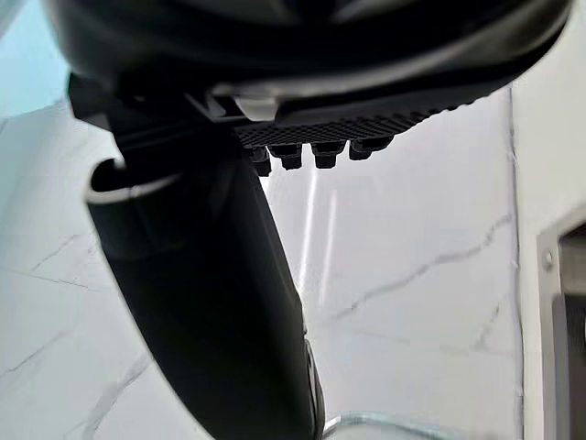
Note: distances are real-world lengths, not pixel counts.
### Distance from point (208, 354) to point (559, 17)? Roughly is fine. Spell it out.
three inches

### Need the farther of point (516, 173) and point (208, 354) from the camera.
point (516, 173)

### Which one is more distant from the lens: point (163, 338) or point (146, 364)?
point (146, 364)

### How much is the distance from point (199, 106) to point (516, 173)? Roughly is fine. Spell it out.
twenty-five inches

